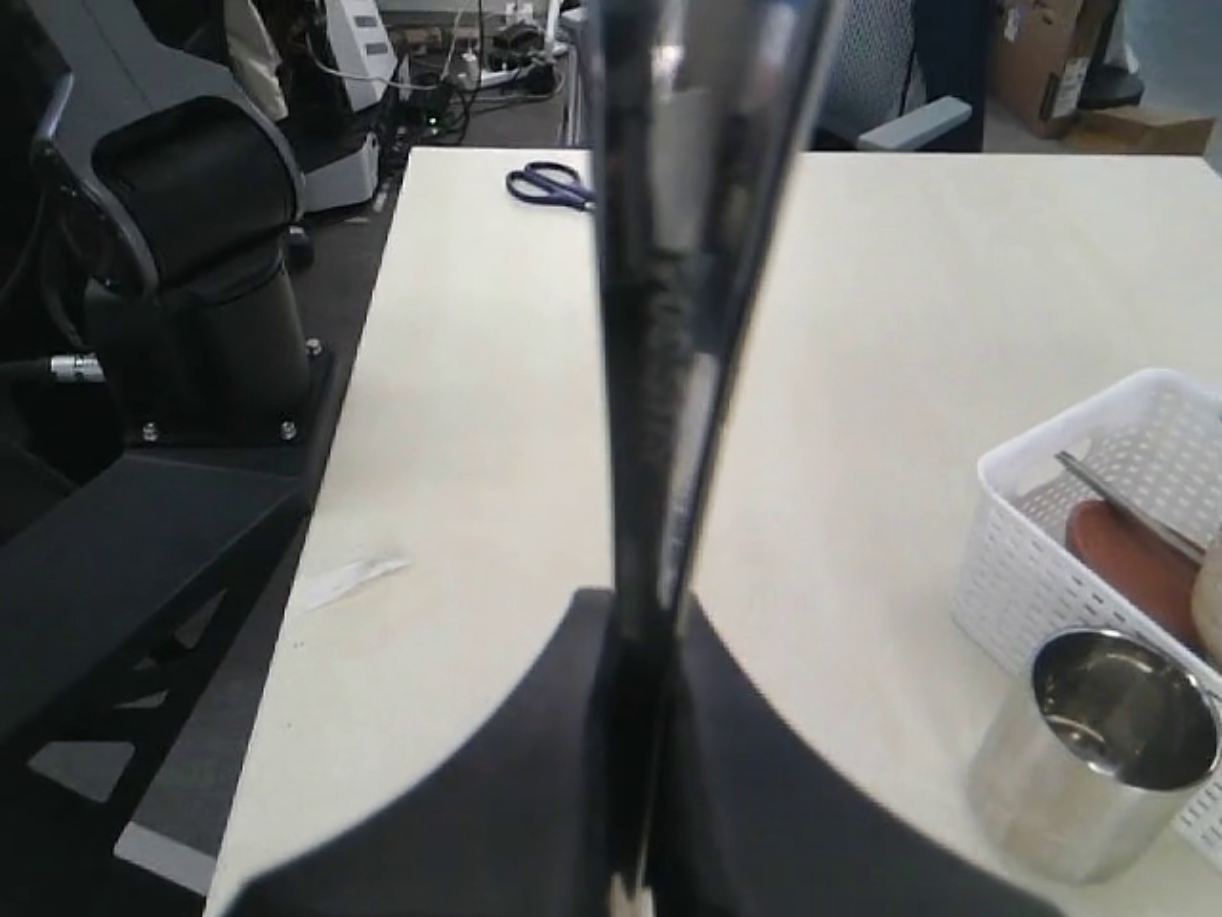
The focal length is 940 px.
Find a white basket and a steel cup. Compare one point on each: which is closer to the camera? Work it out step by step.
White basket: at (1070, 499), depth ≈ 45.7 cm
Steel cup: at (1091, 772), depth ≈ 31.7 cm
Compare the depths: 31.7 < 45.7
Closer to the camera: steel cup
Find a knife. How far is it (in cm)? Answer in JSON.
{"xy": [1127, 503], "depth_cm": 45.5}
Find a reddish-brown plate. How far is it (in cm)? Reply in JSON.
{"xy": [1146, 554], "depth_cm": 43.6}
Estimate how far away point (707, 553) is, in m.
0.490
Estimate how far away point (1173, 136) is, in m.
2.539
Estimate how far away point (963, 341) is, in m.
0.636
